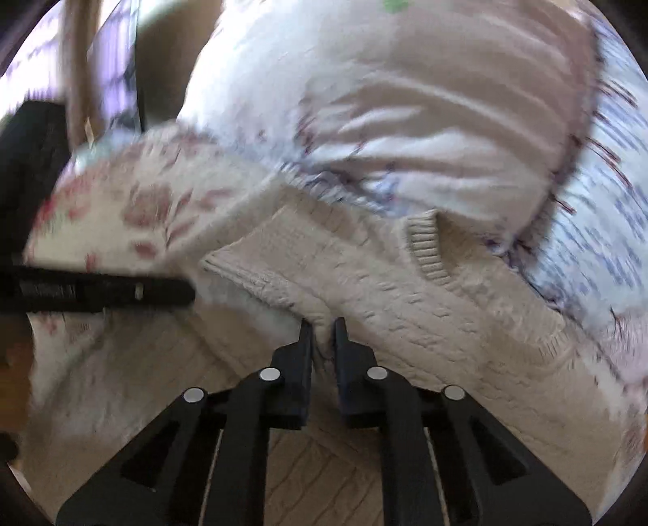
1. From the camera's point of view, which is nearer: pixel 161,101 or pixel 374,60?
Pixel 374,60
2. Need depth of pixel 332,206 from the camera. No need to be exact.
22 cm
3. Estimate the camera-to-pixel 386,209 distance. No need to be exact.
23 cm
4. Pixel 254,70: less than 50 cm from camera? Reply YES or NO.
YES
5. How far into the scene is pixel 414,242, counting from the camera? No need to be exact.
20 cm
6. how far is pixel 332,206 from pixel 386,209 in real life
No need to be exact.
5 cm
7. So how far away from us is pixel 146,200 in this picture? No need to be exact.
21 cm
